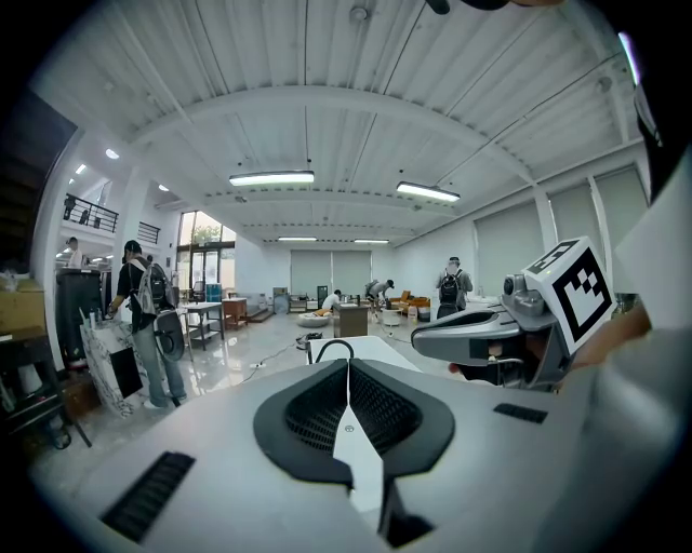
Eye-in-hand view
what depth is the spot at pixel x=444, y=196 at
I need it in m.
2.3
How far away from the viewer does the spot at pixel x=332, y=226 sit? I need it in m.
4.6
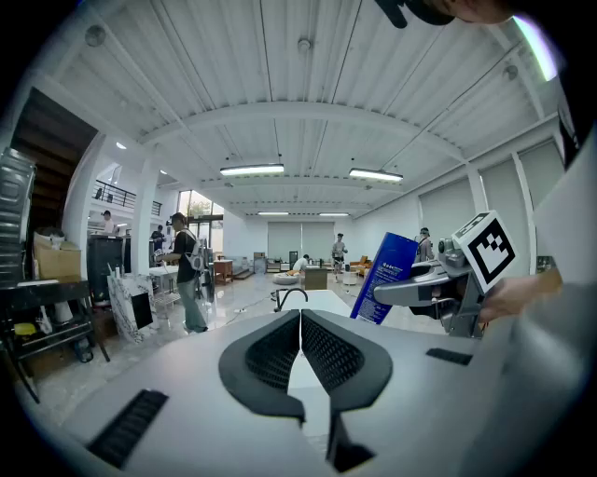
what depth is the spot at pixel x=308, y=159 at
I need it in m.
2.5
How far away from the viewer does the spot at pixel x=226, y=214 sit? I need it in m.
5.4
